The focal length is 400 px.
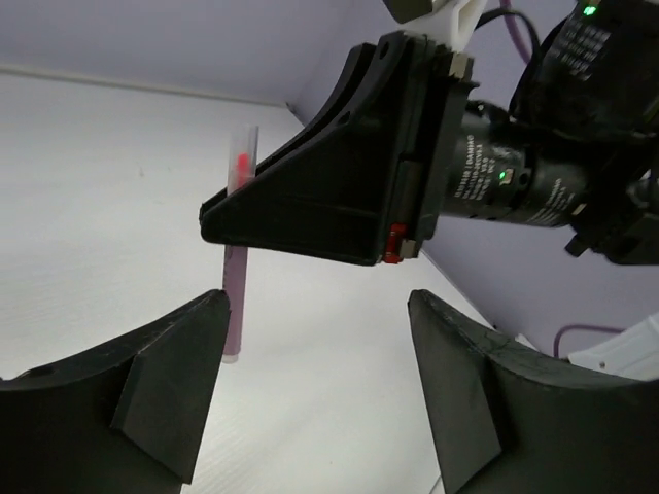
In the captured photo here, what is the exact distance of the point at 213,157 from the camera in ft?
2.085

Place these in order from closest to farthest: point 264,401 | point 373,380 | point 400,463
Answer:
1. point 264,401
2. point 400,463
3. point 373,380

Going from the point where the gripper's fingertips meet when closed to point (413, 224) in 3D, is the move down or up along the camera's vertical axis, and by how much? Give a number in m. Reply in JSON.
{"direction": "up", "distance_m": 0.029}

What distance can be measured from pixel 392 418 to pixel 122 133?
1.695 feet

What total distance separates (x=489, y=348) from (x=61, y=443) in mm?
80

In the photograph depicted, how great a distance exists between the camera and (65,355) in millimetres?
322

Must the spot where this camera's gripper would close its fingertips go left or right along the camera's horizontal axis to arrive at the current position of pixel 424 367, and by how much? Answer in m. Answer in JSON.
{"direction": "right", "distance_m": 0.035}

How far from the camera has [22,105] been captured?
48.6 cm

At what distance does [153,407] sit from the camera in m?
0.090

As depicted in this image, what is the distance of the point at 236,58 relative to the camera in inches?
30.44

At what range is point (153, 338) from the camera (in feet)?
0.313

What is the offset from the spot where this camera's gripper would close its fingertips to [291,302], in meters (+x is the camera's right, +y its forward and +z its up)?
(-0.046, 0.363, -0.046)

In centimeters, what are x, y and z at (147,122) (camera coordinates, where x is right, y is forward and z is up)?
(-27.9, 60.3, 19.6)

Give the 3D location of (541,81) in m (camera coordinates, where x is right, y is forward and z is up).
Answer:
(0.101, 0.193, 0.083)

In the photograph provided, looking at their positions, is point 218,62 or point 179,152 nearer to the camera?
point 179,152

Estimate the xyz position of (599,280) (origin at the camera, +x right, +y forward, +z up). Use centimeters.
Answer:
(46.3, 69.1, -4.8)

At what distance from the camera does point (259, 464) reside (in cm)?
35.0

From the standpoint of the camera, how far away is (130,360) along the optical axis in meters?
0.082

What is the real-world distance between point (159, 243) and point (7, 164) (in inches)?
6.66

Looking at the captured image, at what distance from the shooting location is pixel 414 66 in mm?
163

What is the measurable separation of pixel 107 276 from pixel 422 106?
0.353 meters

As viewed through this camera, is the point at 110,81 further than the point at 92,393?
Yes

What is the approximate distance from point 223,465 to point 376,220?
267 mm

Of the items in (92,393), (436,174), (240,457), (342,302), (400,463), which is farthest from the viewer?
(342,302)

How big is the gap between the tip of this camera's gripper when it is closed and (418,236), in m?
0.061

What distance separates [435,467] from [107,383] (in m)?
0.469

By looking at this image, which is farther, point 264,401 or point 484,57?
point 484,57
